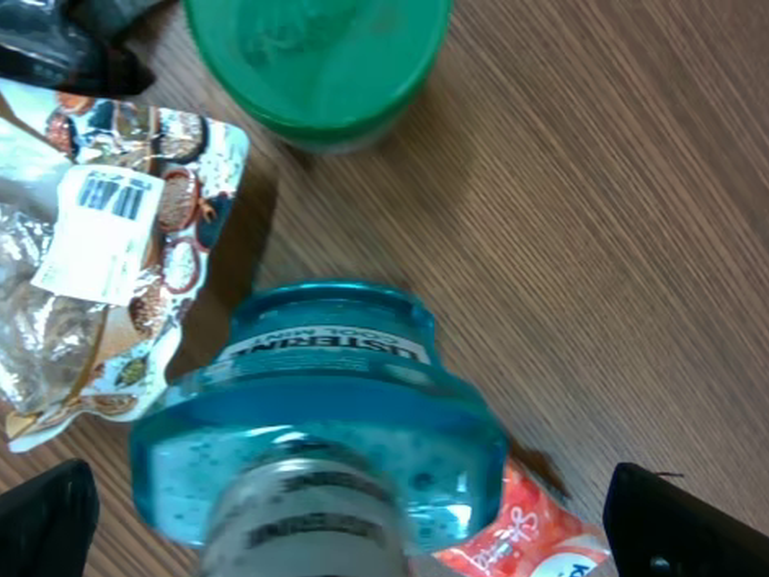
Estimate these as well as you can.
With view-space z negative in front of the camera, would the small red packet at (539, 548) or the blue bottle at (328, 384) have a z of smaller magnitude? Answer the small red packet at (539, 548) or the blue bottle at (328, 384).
the blue bottle

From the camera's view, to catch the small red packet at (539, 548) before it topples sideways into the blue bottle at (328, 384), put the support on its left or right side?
left

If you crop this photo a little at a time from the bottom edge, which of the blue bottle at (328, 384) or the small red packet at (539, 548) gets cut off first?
the small red packet

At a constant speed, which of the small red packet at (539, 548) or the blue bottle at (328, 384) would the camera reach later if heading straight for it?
the small red packet

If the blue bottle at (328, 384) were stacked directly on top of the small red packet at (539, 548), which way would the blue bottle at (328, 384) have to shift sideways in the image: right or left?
right

